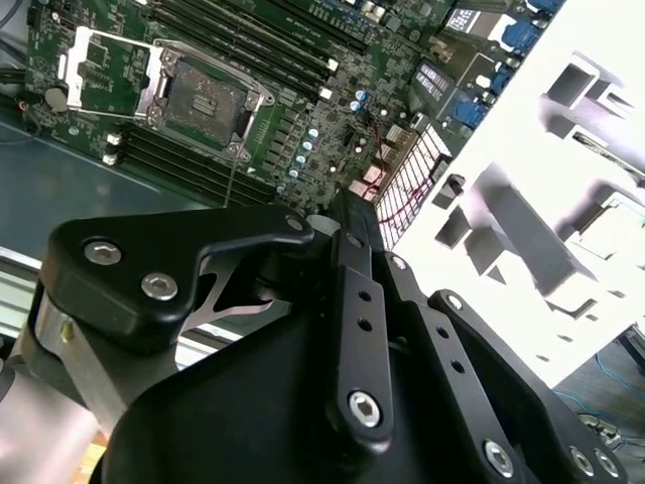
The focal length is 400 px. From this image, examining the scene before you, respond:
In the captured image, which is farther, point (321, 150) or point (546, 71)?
point (321, 150)

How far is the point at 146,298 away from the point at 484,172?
1.188 feet

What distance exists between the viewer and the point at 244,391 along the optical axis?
6.5cm

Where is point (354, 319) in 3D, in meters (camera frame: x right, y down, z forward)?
(0.007, 0.016, 0.082)

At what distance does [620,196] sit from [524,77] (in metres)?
0.27

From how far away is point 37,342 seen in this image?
8.2 centimetres

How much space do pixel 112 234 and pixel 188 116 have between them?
28.7cm

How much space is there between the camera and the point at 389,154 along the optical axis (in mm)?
334

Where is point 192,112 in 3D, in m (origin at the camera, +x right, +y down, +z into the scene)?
(-0.107, -0.107, 0.335)

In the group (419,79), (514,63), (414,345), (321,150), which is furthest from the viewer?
(321,150)

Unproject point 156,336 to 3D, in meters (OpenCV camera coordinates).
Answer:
(-0.029, 0.017, 0.069)

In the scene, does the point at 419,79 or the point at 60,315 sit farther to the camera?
the point at 419,79

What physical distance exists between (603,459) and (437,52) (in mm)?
233

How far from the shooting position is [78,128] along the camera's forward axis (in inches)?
13.76

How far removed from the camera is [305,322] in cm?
8.7

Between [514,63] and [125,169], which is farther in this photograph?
[125,169]

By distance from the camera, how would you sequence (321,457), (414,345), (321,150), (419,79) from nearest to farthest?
(321,457)
(414,345)
(419,79)
(321,150)

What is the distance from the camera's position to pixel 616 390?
1728mm

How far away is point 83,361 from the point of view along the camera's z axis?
7.1 cm

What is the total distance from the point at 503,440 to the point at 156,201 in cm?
34.7

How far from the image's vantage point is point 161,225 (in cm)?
8.8

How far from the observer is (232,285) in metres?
0.11

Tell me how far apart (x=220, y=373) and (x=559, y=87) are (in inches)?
13.81
